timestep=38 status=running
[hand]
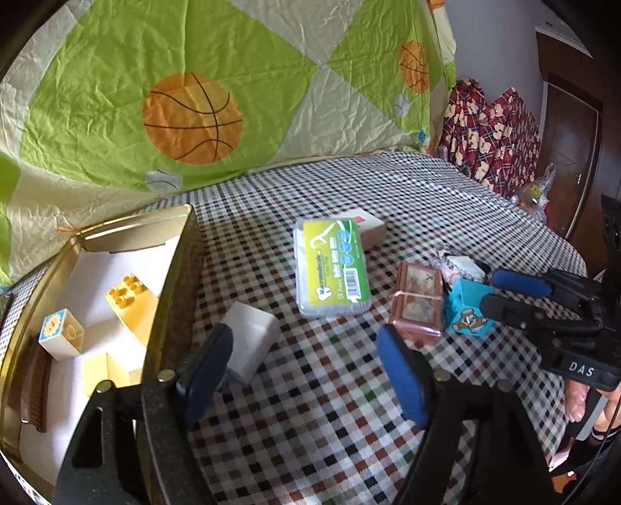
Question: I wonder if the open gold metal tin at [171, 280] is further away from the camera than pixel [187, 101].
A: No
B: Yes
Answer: A: No

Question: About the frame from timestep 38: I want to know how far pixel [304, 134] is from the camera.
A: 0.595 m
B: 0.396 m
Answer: B: 0.396 m

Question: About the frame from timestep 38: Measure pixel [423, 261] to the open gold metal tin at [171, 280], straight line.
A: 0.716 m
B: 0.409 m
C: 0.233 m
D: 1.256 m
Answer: C: 0.233 m

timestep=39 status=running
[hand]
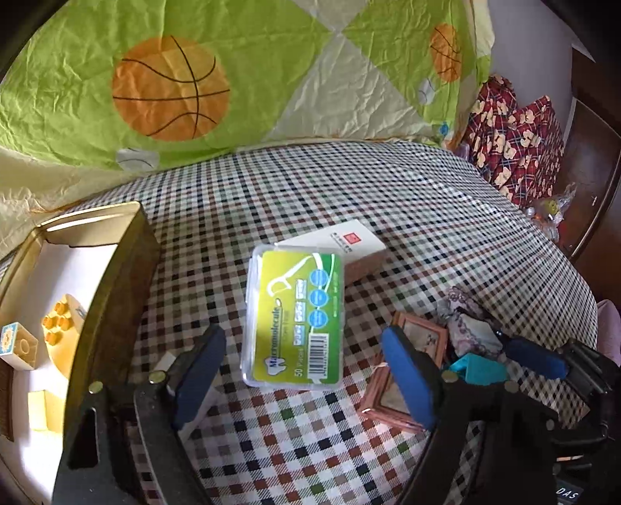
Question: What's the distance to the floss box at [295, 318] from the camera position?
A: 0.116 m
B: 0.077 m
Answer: A: 0.116 m

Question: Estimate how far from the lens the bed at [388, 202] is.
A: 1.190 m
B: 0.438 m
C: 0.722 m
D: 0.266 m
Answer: D: 0.266 m

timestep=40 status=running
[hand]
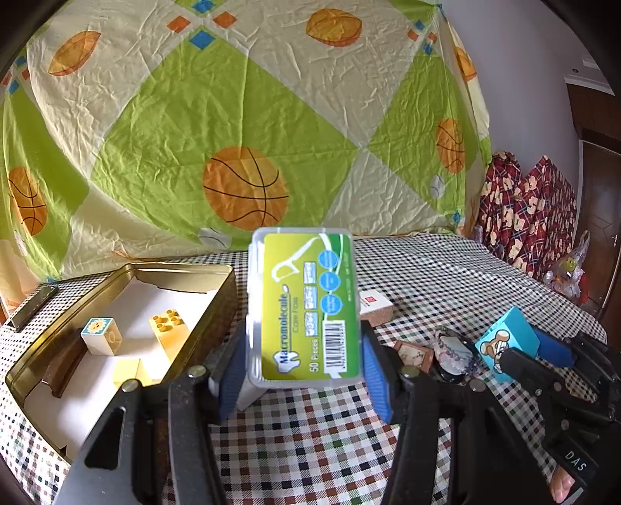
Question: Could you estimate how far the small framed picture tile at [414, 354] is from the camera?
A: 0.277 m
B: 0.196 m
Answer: B: 0.196 m

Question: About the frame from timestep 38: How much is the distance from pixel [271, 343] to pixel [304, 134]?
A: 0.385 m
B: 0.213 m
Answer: A: 0.385 m

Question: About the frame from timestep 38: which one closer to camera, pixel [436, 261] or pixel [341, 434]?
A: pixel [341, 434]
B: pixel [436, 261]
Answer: A: pixel [341, 434]

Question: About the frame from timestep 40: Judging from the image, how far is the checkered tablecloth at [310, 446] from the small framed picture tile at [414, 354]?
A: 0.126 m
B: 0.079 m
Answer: A: 0.126 m

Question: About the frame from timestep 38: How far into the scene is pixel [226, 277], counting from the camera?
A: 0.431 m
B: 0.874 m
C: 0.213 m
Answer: C: 0.213 m

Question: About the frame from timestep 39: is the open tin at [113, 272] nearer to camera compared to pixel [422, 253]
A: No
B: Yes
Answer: B: Yes

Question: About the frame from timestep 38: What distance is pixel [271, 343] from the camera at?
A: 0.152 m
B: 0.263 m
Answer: A: 0.152 m

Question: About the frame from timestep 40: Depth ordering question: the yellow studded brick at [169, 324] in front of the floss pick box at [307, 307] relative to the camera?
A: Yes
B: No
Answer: B: No

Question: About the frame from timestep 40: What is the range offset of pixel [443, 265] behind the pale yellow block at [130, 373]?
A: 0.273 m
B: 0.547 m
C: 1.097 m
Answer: A: 0.273 m

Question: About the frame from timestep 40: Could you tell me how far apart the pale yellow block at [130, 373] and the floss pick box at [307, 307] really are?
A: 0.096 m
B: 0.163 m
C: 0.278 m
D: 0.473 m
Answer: B: 0.163 m

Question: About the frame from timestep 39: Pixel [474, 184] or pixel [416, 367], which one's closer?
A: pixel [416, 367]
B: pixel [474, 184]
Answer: A: pixel [416, 367]

